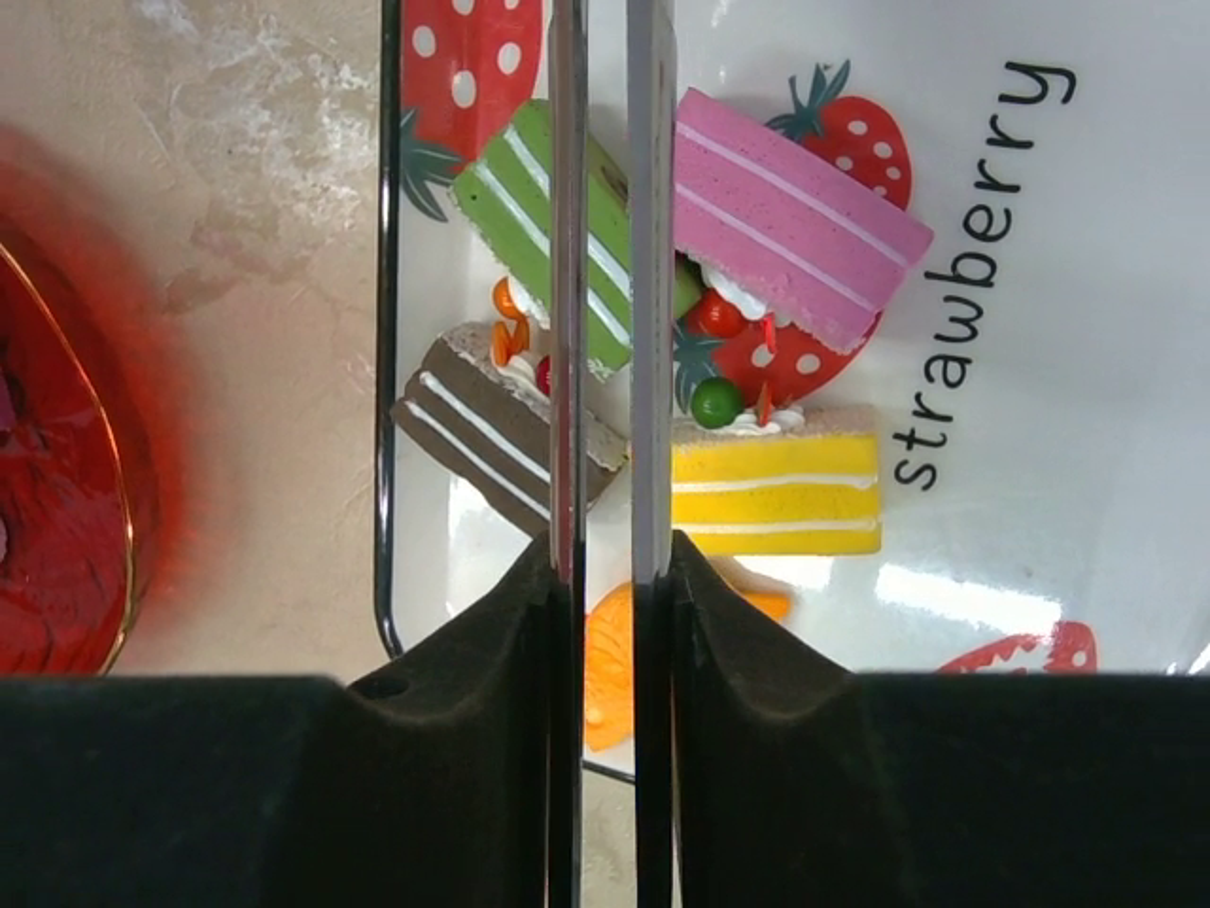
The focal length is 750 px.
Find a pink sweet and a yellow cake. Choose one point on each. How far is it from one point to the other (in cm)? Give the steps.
Pink sweet: pixel (770, 216), depth ≈ 17.1 cm
Yellow cake: pixel (787, 487), depth ≈ 19.1 cm
Difference in the image plane ≈ 6.4 cm
Depth difference = 19.1 - 17.1 = 2.0 cm
Straight-line distance = √(difference in the image plane² + depth difference²) = √(6.4² + 2.0²) = 6.7 cm
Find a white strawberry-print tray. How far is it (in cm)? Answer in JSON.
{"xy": [1031, 369], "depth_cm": 19.0}
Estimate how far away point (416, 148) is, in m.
0.208
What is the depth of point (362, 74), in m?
0.218
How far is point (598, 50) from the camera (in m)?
0.194
